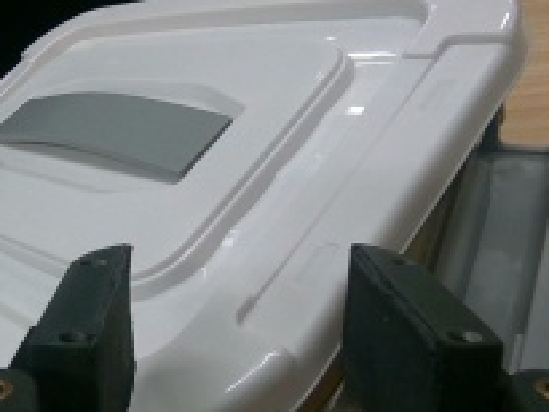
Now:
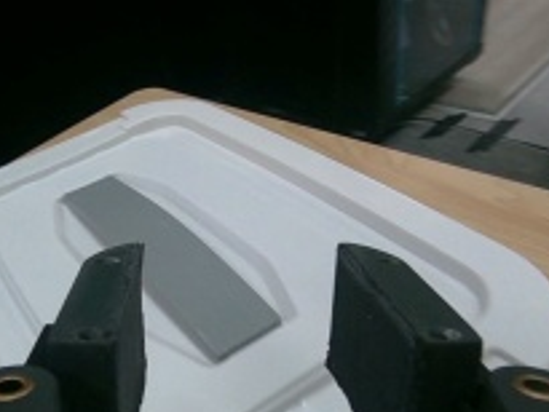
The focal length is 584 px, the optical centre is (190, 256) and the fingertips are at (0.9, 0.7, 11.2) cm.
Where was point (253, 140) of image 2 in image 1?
[159, 14]
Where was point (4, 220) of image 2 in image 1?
out of view
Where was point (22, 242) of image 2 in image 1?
out of view
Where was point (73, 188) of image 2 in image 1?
out of view
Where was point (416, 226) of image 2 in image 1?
out of view
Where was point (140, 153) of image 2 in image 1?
[54, 72]
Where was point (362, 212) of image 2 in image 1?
[279, 10]
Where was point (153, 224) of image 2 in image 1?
[83, 108]
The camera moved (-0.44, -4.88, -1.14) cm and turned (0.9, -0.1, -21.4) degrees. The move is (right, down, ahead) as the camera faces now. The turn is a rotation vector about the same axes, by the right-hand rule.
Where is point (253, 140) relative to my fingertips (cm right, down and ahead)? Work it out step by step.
Same point in image 1: (159, 14)
Lens distortion: small
Without the rotation = (159, 14) rotated by (-0.9, 0.1, 21.4) degrees = (248, 30)
Shift in y = 30 - 140 = -110 px
Pixels from centre = 30 - 256 = -226 px
Depth = (focal length * move down - pixels from centre * move ahead) / shift = (584 * (-4.88) - (-226) * (-1.14)) / (-110) = (-2849.92 - 257.64) / (-110) = -3107.56 / (-110) = 28.3 cm
Right of the camera = (x - centre x) * depth / focal length = (253 - 190) * 28.3 / 584 = 3.1 cm
Down from the camera = (y - centre y) * depth / focal length = (140 - 256) * 28.3 / 584 = -5.6 cm
From the fingertips = (right, down, depth) - fingertips = (3.1, -5.6, 28.3) - (0.9, 0.7, 11.2) = (2.2, -6.3, 17.1) cm
Between the fingers? no
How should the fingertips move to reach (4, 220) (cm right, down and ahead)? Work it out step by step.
Same point in image 1: out of view, so can't triangulate
Depth ~ 26.5 cm
Right of the camera = (x - centre x) * depth / focal length = (4 - 190) * 26.5 / 584 = -8.4 cm
Down from the camera = (y - centre y) * depth / focal length = (220 - 256) * 26.5 / 584 = -1.6 cm
From the fingertips = (right, down, depth) - fingertips = (-8.4, -1.6, 26.5) - (0.9, 0.7, 11.2) = (-9.3, -2.3, 15.3) cm
Between the fingers? no
